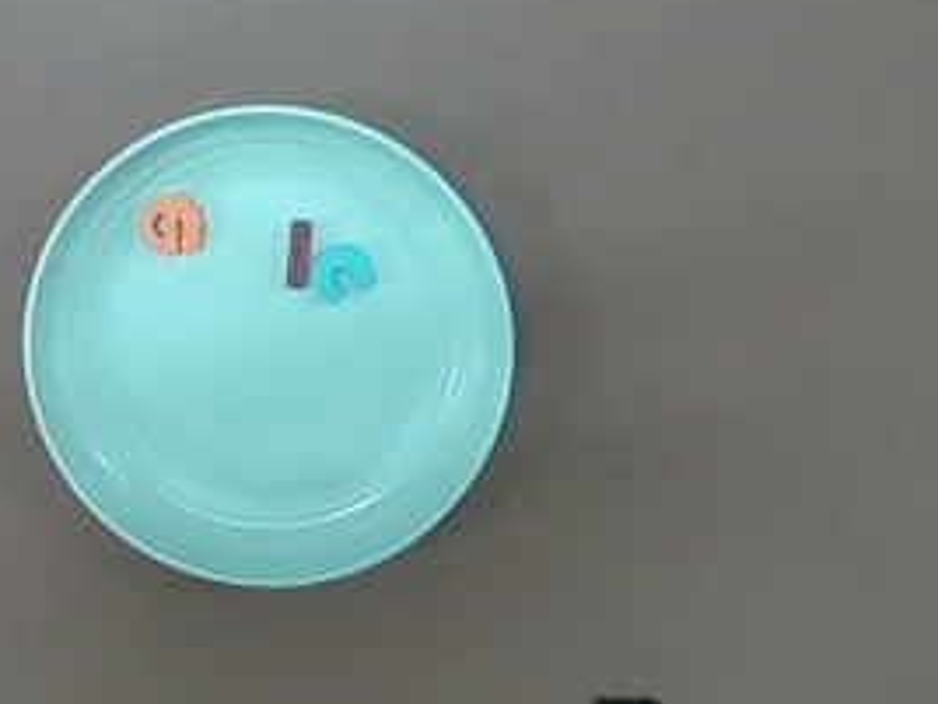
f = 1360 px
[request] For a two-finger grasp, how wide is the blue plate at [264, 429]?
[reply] 20 centimeters
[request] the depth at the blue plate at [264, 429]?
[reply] 57 centimeters
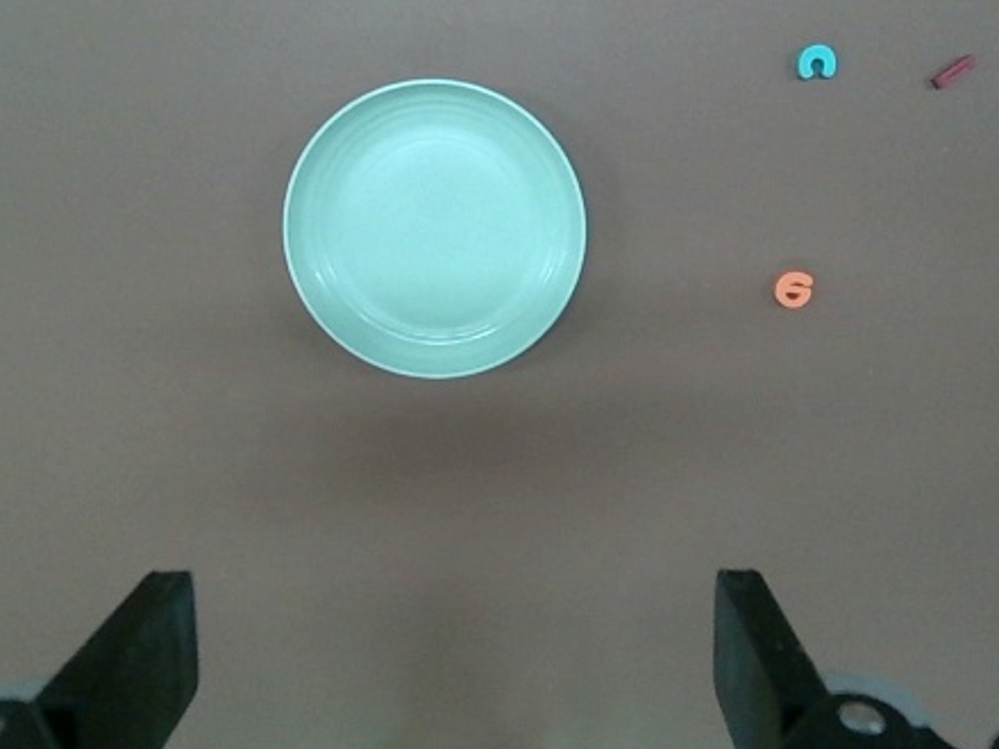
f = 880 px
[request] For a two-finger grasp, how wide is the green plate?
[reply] 20 centimeters
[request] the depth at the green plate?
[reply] 59 centimeters
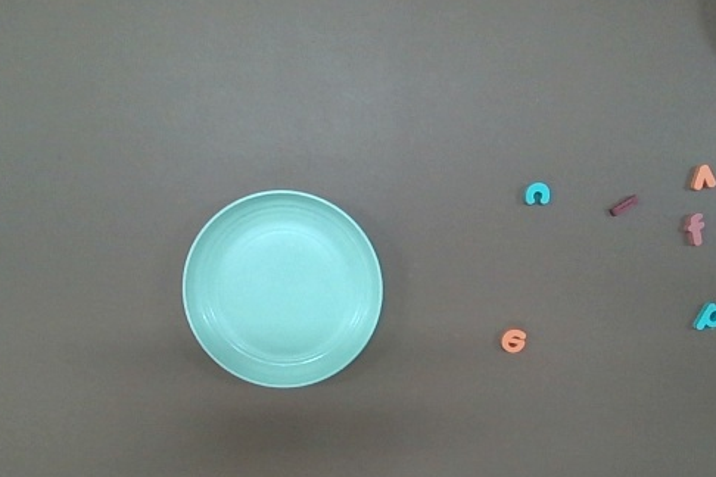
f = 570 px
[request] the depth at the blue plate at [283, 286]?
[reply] 58 centimeters
